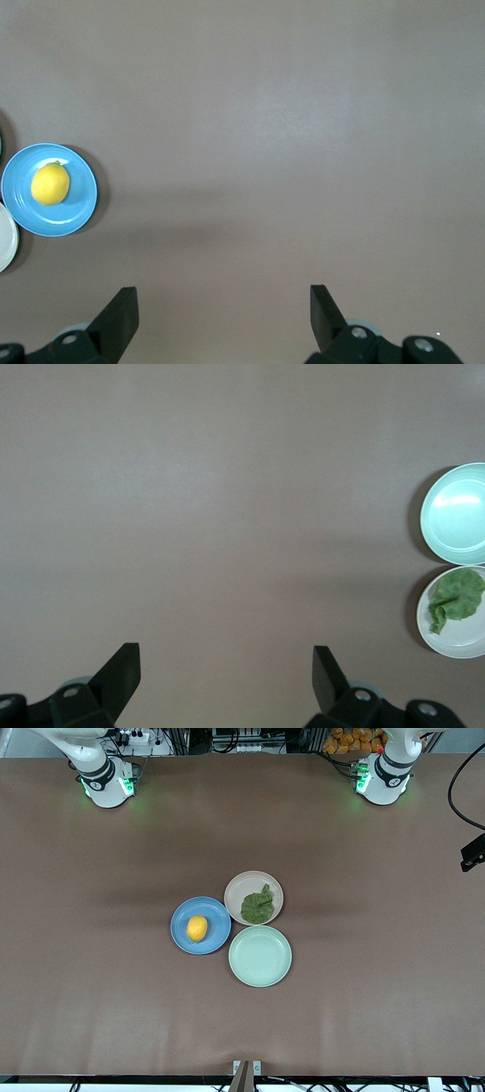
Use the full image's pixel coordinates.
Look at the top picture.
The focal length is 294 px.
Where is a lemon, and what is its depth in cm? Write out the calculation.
Location: (49, 183)
Edges: (41, 168), (58, 202)
Span in the image = √((58 − 41)² + (202 − 168)²) = 38 px
True span ≈ 7.5 cm
Distance from the camera = focal length × true span / span in the image = 294 × 7.5 / 38 = 58.0 cm
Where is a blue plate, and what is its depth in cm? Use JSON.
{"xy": [75, 208], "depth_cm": 62.5}
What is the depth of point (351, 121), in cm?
62.0
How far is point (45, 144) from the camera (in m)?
0.60
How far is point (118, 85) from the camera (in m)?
0.61
